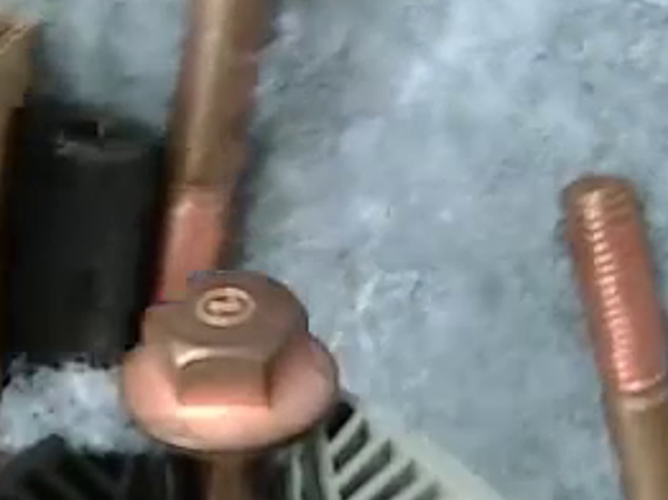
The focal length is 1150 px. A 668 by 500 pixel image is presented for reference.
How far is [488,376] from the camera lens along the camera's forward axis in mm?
161

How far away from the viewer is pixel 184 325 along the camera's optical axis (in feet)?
0.371

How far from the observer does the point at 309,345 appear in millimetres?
117

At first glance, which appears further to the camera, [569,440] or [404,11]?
[569,440]

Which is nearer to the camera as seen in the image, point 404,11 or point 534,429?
point 404,11

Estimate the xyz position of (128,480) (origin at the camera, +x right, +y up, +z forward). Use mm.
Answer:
(-20, -23, 113)

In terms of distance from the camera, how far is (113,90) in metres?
0.145

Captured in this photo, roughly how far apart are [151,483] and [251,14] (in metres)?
0.053

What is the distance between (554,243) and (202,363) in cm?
6.1

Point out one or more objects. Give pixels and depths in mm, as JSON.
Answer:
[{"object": "black corner sleeve", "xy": [75, 230], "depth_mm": 137}, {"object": "long bolt", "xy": [230, 26], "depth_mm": 129}, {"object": "held bolt", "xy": [230, 360], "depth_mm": 110}]

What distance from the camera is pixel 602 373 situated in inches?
6.08

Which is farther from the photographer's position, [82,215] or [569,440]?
[569,440]

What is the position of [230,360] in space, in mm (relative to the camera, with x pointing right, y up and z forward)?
(-10, -11, 110)

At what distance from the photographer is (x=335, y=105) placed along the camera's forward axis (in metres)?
0.145

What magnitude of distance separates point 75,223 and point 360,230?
38 mm

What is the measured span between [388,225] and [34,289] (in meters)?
0.046

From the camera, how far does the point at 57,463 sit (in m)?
0.113

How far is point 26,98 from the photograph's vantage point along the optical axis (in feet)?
0.470
